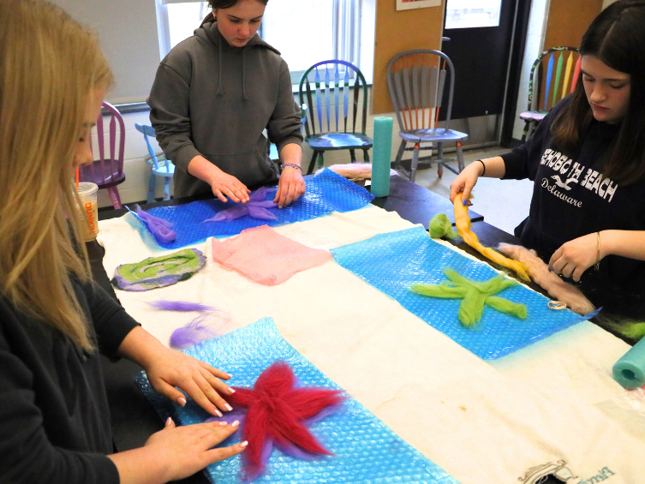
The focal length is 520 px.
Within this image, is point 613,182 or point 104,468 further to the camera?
point 613,182

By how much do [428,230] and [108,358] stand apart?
40.6 inches

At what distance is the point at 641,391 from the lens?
100 centimetres

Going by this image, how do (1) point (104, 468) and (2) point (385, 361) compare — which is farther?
(2) point (385, 361)

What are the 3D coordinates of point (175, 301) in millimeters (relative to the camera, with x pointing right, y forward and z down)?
(-364, 1283, 148)

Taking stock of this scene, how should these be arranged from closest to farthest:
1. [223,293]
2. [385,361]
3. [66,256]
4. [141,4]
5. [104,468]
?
[104,468] < [66,256] < [385,361] < [223,293] < [141,4]

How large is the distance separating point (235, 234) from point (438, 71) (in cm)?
314

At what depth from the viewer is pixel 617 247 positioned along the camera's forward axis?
1284 mm

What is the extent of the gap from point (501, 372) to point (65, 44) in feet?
3.08

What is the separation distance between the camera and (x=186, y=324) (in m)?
1.21

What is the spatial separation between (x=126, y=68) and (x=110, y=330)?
9.53ft

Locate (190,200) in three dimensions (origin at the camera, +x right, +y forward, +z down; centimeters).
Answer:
(-49, 194, -15)

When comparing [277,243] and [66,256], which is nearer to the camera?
[66,256]

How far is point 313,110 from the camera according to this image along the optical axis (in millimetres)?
4027

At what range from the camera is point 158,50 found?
344 cm

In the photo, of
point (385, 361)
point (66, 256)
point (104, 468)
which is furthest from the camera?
point (385, 361)

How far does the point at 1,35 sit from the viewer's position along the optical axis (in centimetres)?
54

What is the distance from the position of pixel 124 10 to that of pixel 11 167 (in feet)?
10.3

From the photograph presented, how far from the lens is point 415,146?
4047mm

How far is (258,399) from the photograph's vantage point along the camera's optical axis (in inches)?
36.4

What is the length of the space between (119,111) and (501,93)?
11.7ft

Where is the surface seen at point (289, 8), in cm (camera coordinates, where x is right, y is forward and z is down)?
(-25, 395, -177)

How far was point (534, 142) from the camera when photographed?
1.79 m
